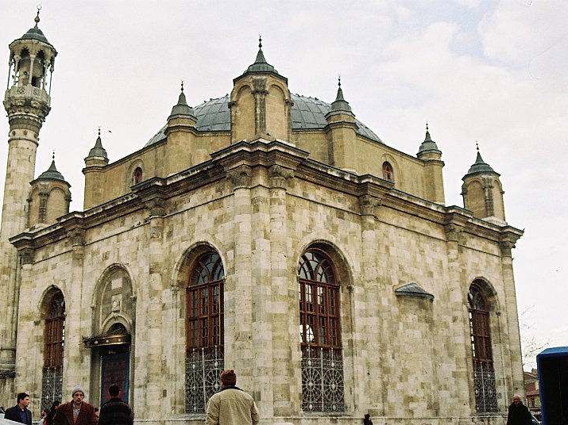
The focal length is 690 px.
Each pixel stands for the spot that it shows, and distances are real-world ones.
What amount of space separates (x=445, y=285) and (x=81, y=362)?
1316 cm

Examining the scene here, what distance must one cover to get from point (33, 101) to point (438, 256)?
20251 mm

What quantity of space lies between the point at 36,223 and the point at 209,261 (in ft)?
37.0

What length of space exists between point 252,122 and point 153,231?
474 centimetres

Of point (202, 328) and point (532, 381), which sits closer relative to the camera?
point (202, 328)

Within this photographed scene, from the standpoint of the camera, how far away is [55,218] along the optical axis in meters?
28.7

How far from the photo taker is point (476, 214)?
28720 mm

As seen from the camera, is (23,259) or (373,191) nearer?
(373,191)

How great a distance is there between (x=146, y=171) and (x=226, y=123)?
3.64 meters

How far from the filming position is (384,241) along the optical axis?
888 inches

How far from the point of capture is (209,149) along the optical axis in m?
23.9

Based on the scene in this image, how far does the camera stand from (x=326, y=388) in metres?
19.5

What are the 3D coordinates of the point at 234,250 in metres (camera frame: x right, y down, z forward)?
(-1.36, 1.04, 18.92)

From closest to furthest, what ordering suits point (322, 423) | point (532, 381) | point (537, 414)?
point (322, 423) < point (537, 414) < point (532, 381)

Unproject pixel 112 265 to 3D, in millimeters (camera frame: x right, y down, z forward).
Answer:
(-5867, 1806, 23377)

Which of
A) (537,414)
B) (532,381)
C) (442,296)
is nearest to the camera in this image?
(442,296)

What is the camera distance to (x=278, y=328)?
1797 centimetres

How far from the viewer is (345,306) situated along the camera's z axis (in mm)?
20773

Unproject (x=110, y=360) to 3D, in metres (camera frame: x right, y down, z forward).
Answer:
(-5.84, 5.00, 23.06)

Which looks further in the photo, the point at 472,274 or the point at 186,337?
the point at 472,274

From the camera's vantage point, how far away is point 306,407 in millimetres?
18718

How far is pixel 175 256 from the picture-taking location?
68.7ft

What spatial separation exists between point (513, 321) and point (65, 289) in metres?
17.6
